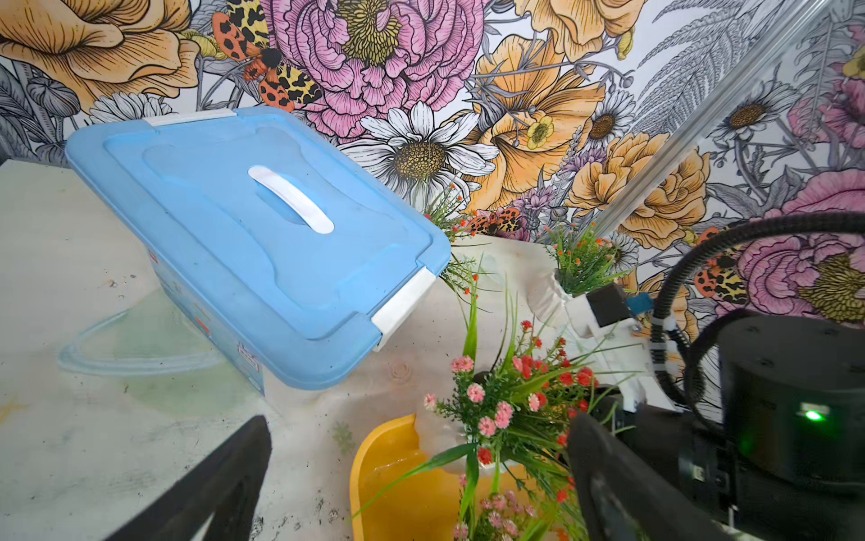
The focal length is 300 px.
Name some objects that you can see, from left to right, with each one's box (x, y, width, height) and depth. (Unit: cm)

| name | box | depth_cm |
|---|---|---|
| blue plastic storage box | [66, 106, 385, 289] | 27.2 |
| yellow plastic bin | [350, 414, 166, 127] | 34.4 |
| white flower pot | [527, 269, 47, 60] | 62.1 |

